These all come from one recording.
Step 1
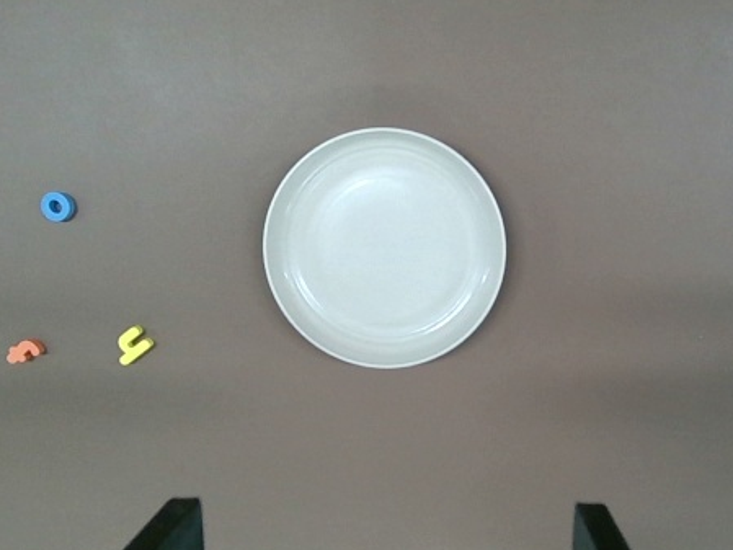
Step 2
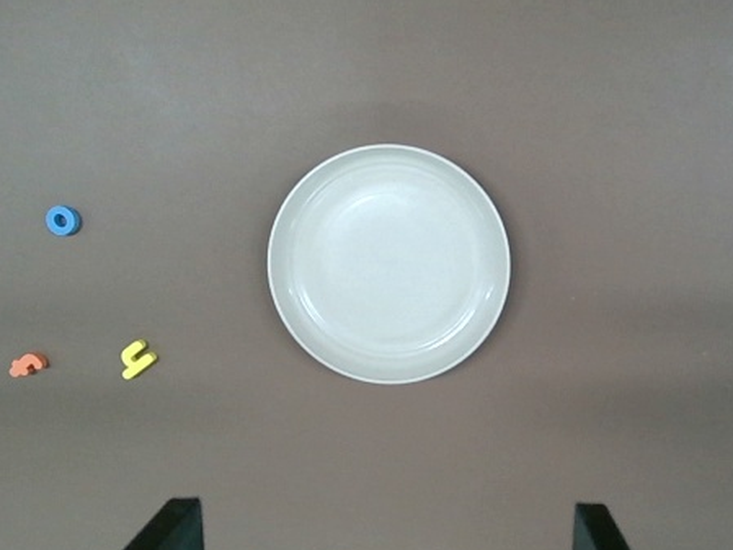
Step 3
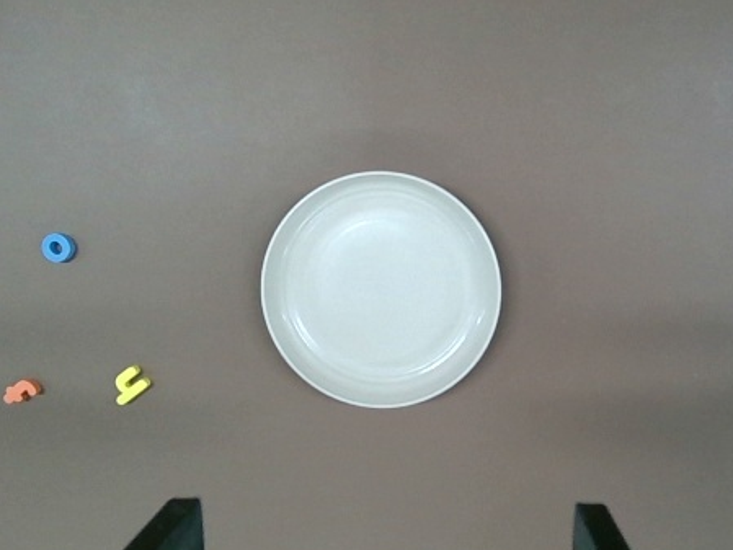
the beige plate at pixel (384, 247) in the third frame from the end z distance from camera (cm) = 53.6
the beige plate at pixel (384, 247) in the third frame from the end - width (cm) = 20.0
